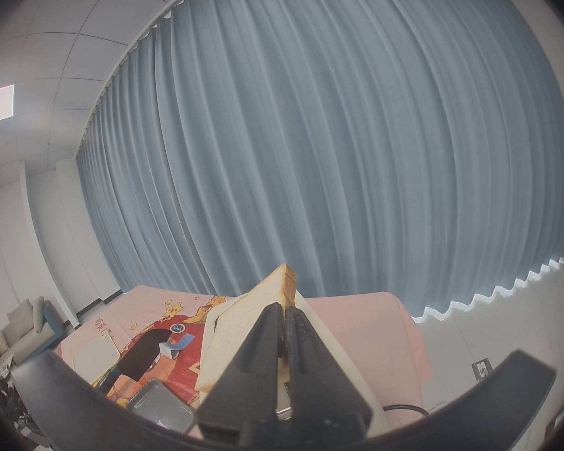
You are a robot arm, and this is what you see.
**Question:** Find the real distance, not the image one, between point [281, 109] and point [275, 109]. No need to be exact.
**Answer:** ~3 centimeters

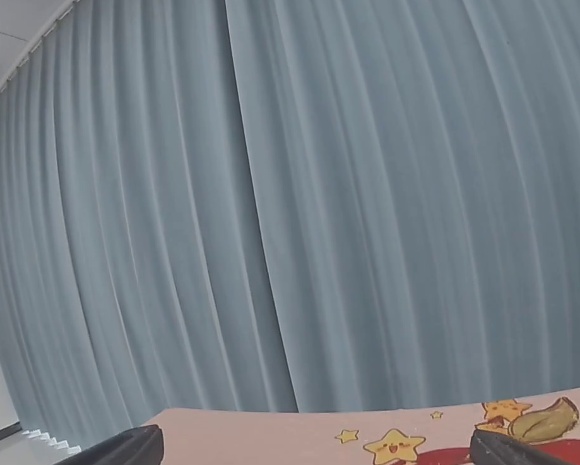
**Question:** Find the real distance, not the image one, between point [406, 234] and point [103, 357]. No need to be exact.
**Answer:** ~163 centimeters

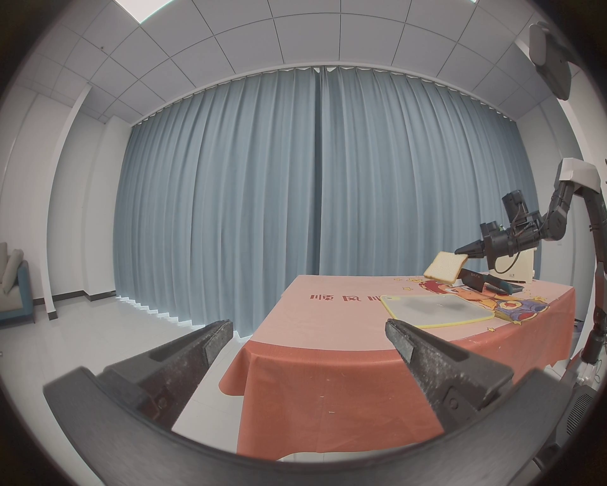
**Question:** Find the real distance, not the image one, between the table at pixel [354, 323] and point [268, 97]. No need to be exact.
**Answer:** ~197 centimeters

